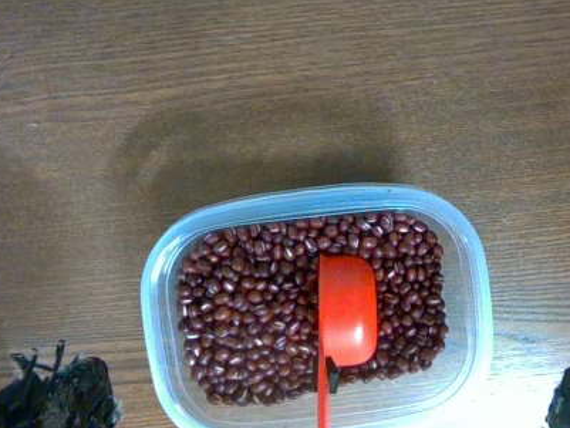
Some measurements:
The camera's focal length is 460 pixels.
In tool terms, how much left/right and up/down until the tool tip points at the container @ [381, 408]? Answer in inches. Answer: 1 in to the right and 4 in down.
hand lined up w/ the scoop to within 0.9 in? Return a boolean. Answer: False
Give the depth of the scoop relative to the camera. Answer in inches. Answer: Approximately 9 in.
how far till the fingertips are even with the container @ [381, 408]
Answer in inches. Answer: 4 in ahead.
